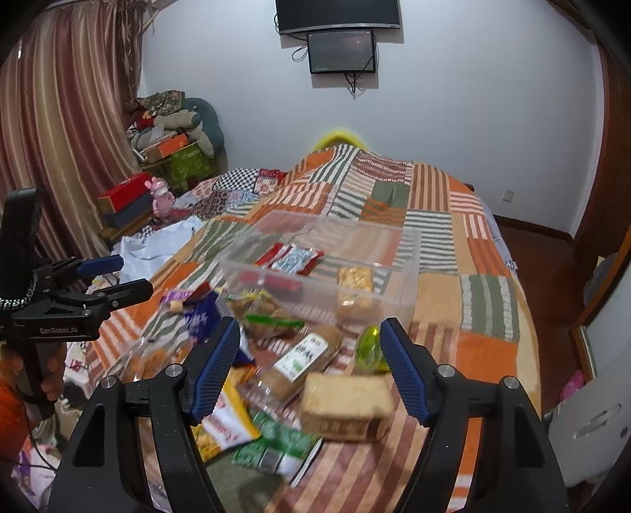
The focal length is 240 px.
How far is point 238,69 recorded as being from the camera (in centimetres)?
125.8

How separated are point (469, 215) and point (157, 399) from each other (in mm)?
693

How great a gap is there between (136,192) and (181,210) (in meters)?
0.279

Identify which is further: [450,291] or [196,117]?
[196,117]

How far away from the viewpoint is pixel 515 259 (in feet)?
3.789

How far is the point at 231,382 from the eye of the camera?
7.93 inches

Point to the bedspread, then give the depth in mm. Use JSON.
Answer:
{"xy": [465, 253], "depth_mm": 419}

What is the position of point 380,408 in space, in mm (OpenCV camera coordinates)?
(58, 117, 165)

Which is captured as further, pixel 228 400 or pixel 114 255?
pixel 114 255

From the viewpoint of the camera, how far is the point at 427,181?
663 mm

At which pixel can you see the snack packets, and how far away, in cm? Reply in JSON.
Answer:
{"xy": [292, 367], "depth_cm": 21.7}

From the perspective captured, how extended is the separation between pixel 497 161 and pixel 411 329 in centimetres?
165.0

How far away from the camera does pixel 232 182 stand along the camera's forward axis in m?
1.098

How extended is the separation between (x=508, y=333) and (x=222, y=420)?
1.160ft

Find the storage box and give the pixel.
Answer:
(406, 284)

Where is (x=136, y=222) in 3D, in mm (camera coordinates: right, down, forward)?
(-849, -196, 977)

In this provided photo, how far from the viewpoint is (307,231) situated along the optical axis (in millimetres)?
414

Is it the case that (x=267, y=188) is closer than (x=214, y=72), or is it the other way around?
(x=267, y=188)

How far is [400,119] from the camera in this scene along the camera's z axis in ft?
4.123

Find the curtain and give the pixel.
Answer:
(59, 138)

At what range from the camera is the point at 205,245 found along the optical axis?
48.2 cm
